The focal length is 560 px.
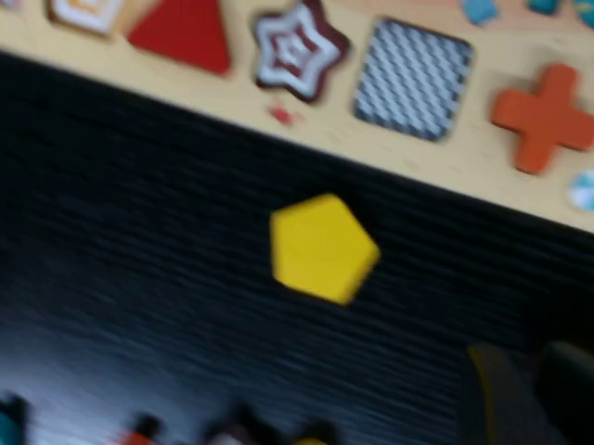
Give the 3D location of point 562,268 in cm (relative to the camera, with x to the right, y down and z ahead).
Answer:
(9.4, 1.4, 19.5)

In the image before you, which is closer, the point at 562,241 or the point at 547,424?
the point at 547,424

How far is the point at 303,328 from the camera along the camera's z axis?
204mm

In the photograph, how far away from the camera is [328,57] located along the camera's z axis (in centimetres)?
18.9

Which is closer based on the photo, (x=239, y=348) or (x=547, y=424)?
(x=547, y=424)

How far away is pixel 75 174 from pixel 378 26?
118 mm

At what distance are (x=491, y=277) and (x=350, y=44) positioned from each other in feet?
0.307

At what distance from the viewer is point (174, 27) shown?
186mm

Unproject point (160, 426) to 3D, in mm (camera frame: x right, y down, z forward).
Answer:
(-49, 75, 214)

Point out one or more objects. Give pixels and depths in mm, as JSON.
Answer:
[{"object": "star hollow", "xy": [299, 48], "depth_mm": 189}, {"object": "checkered square hollow", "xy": [415, 78], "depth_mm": 188}]

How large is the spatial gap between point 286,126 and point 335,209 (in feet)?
0.109

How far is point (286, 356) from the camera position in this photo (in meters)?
0.206

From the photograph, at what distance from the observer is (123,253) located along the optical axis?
0.206 m

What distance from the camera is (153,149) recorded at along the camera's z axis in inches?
7.88

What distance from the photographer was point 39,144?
0.203m

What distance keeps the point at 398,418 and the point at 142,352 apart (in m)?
0.097

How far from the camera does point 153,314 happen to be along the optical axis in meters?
0.208

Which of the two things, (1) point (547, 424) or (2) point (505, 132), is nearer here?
(1) point (547, 424)
